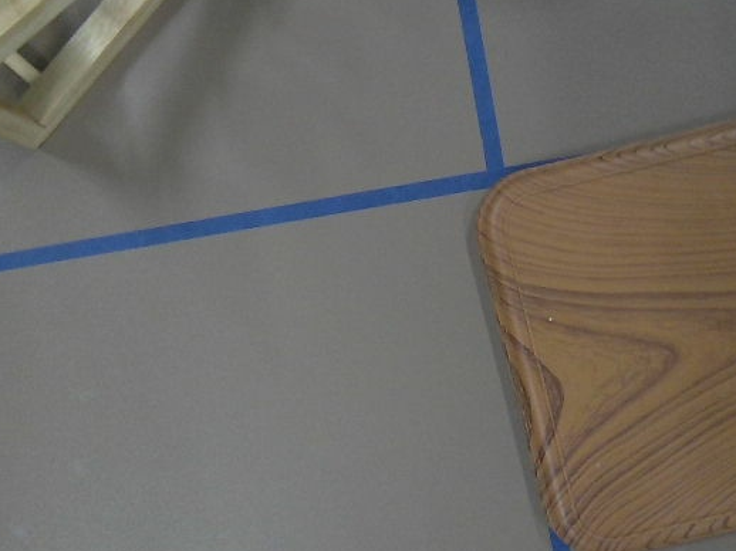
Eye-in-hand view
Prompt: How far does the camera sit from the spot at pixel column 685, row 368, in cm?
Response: 35.6

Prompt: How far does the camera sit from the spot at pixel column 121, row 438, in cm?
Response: 38.2

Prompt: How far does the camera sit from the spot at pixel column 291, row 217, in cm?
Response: 37.5

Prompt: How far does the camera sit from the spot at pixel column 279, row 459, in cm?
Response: 37.8

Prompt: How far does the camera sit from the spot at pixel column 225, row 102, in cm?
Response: 37.5

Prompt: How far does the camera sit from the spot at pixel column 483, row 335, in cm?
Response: 37.1

